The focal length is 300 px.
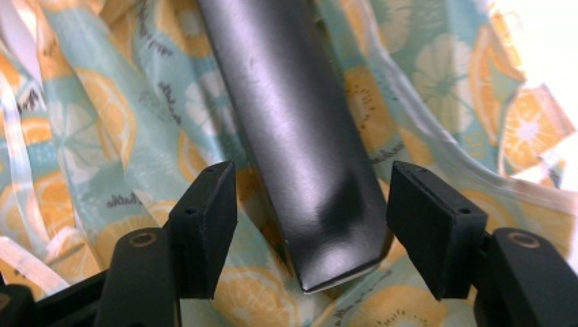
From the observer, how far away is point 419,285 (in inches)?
5.11

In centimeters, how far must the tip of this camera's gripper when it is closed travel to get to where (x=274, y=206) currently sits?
2.1

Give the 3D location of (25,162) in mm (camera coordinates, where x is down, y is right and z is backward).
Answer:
(0, -134, -150)

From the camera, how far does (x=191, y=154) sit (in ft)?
0.442

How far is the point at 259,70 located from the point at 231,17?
2.7 centimetres

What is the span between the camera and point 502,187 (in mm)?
106

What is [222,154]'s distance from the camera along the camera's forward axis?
0.569 feet

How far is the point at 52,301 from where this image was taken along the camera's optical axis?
0.056 m

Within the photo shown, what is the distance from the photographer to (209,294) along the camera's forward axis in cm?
7.1

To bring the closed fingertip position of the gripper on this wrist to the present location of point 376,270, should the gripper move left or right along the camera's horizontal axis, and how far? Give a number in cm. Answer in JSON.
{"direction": "right", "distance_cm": 3.0}

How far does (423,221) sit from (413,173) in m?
0.015

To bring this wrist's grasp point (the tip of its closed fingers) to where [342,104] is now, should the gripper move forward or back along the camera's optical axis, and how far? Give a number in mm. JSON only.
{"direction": "forward", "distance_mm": 21}

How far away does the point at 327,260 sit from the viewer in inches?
4.82

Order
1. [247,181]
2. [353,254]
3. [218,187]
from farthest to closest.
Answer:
[247,181] > [353,254] > [218,187]

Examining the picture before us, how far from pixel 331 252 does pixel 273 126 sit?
59mm

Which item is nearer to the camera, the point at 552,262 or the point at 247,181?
the point at 552,262

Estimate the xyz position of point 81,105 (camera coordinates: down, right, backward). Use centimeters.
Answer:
(-2.8, -10.0, -14.2)

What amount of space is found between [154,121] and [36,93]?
0.281ft

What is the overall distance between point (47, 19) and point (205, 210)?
0.445ft

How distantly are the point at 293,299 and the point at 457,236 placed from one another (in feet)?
0.289

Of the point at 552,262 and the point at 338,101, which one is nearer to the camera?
the point at 552,262

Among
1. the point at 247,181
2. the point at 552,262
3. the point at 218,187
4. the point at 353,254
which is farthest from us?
the point at 247,181

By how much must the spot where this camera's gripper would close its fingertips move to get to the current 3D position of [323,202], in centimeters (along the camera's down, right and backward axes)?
(1.0, 0.6, -1.3)

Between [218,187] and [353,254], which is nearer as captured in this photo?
[218,187]

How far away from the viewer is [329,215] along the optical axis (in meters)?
0.125

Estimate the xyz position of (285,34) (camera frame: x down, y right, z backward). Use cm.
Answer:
(-5.8, -0.1, -13.3)

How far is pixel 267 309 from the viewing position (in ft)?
0.425
